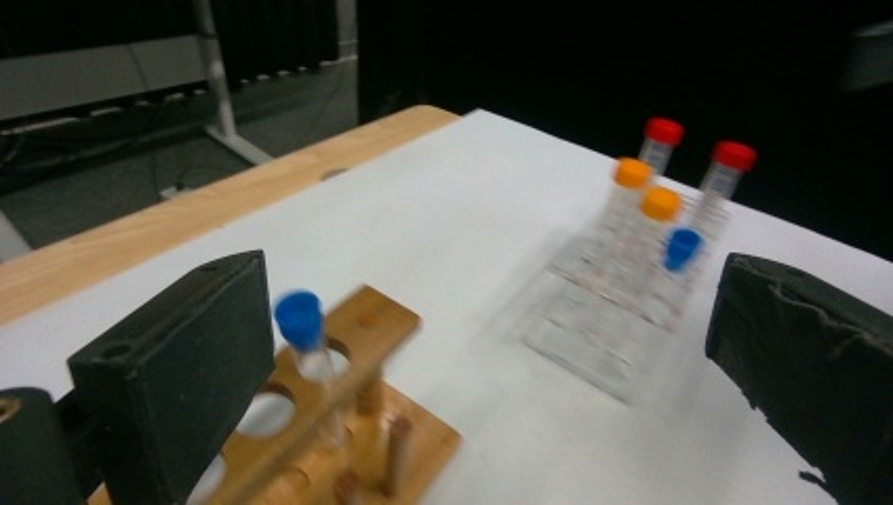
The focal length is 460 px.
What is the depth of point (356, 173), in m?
0.47
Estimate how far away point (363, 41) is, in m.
1.40
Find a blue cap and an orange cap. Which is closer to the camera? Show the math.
Blue cap: at (300, 312), depth: about 16.0 cm
Orange cap: at (634, 171), depth: about 27.8 cm
Comparison: 16.0 < 27.8
Closer: blue cap
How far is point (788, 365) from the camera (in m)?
0.07
